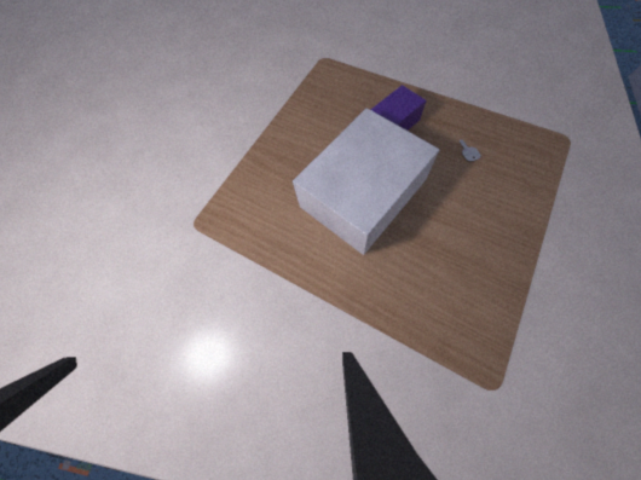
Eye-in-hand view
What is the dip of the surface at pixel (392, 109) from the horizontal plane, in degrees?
0
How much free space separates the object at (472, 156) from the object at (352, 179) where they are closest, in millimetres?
71
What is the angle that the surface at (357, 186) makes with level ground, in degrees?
0
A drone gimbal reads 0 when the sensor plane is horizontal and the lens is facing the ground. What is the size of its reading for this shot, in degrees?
21
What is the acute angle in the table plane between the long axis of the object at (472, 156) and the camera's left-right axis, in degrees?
70
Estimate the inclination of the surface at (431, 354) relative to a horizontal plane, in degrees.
2
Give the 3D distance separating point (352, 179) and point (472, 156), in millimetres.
209
